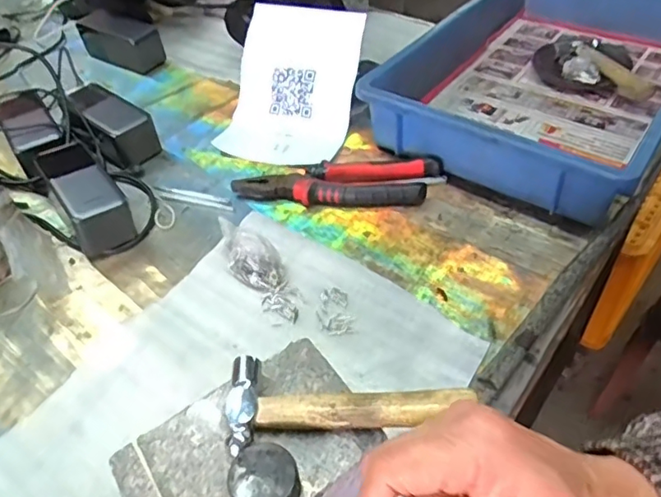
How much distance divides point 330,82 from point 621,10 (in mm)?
468

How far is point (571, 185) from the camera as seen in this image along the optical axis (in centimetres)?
50.9

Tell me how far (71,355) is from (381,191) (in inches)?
12.73

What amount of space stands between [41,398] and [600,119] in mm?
652

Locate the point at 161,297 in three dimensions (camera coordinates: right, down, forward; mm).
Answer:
(-153, 44, 511)

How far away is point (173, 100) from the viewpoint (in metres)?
0.768

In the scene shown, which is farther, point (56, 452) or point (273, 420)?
point (56, 452)

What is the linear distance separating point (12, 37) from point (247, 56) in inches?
18.44

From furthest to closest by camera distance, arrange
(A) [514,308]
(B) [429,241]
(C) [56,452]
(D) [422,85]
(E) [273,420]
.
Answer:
1. (D) [422,85]
2. (B) [429,241]
3. (A) [514,308]
4. (C) [56,452]
5. (E) [273,420]

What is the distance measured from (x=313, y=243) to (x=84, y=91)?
36.2 centimetres

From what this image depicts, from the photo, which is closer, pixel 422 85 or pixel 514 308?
pixel 514 308

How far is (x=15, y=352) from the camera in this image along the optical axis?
48.2 cm

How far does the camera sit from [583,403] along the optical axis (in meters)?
1.048

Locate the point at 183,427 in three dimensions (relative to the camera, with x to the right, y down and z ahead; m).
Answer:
(-0.093, 0.113, 0.357)

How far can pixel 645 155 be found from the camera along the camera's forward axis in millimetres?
488

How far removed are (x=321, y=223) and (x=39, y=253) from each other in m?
0.270

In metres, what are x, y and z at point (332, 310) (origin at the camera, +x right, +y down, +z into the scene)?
(0.002, 0.054, 0.493)

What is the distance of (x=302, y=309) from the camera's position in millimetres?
496

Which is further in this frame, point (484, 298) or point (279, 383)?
point (484, 298)

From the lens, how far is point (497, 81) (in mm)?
746

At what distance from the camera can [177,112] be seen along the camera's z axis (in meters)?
0.743

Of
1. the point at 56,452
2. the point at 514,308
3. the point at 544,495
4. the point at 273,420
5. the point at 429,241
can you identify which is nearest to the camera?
the point at 544,495

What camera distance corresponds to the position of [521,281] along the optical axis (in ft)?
1.657
